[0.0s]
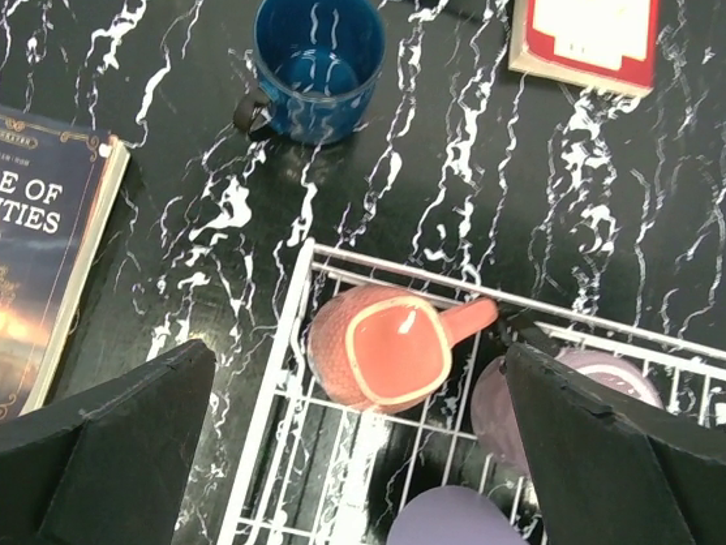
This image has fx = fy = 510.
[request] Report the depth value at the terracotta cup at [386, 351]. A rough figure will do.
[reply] Around 10 inches.
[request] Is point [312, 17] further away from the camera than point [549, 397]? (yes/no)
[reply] Yes.
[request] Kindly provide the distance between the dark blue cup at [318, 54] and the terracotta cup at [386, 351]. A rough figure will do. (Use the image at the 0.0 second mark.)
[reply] Around 11 inches.
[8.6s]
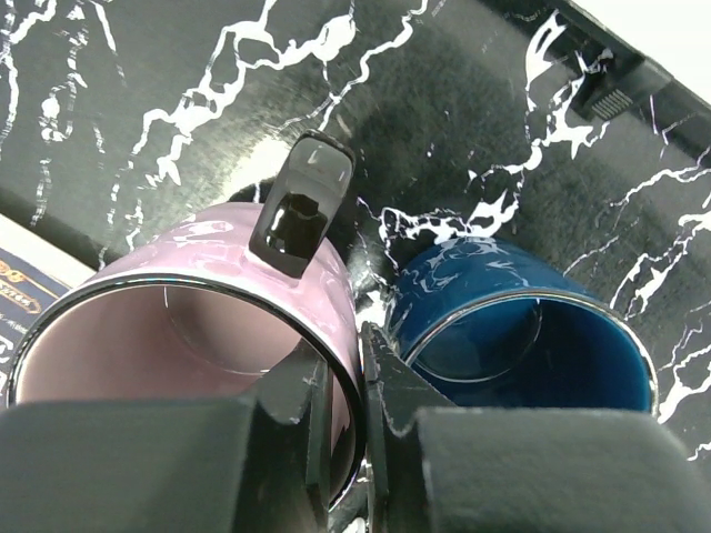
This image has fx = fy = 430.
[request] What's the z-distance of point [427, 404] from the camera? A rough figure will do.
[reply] Around 3 inches.
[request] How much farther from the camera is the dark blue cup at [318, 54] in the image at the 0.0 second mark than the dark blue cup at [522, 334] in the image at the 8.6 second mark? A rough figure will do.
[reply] 7 inches.
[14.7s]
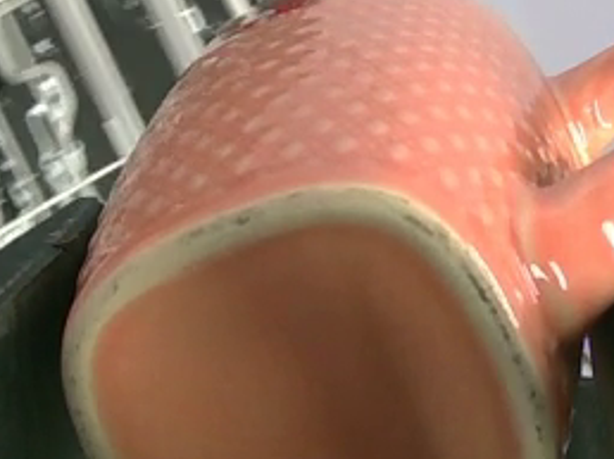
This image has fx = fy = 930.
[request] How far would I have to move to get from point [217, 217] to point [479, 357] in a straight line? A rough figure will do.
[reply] Around 1 inch.
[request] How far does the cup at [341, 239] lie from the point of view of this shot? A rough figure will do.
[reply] Around 4 inches.
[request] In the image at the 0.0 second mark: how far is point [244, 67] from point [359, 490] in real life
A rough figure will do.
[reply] Around 13 inches.
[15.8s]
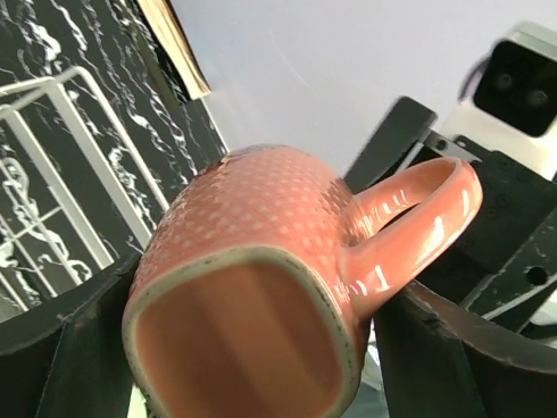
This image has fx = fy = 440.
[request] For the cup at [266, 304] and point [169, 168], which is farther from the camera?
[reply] Point [169, 168].
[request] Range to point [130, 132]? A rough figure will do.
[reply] Around 21 inches.
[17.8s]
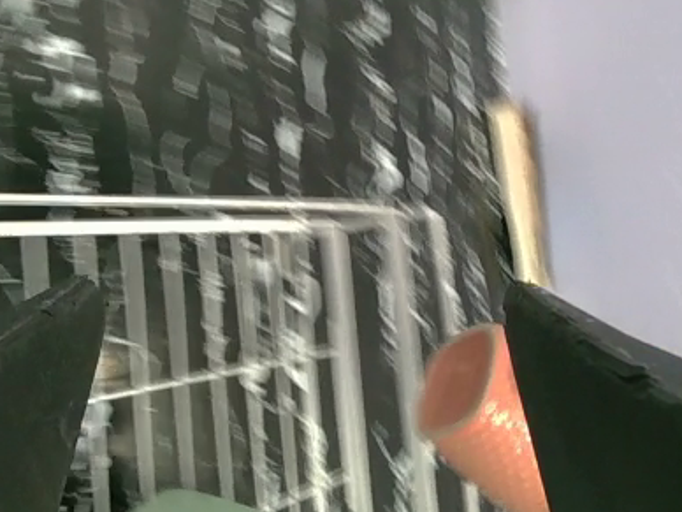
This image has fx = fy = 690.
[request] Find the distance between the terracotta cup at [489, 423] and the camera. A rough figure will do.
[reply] Around 10 inches.
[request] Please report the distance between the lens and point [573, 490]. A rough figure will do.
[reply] Around 5 inches.
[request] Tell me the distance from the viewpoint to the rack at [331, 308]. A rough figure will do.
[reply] Around 21 inches.
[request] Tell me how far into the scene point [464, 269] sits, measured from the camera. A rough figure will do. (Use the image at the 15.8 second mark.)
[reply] Around 8 inches.
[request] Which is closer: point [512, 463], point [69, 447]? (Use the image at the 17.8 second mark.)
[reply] Point [69, 447].
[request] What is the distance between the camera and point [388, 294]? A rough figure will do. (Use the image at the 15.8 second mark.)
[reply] Around 4 inches.
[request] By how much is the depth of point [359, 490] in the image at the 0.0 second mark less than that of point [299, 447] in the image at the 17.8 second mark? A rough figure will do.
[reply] 5 inches.
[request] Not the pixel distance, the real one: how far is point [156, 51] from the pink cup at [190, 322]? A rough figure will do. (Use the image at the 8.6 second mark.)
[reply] Around 5 inches.
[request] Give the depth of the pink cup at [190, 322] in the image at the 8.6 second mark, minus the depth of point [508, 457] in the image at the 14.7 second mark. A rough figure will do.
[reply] 3 inches.
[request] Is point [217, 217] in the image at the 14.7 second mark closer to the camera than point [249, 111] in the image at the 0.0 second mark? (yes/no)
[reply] Yes.
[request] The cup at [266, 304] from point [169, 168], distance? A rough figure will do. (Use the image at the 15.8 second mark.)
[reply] Around 20 inches.
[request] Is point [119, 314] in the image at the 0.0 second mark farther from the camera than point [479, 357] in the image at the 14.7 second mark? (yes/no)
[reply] Yes.
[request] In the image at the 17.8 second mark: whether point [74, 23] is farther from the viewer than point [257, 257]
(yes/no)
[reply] No.
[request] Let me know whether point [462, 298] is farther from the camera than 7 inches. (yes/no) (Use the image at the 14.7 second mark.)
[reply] No.
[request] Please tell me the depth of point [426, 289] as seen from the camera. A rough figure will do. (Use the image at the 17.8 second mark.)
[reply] Around 25 inches.
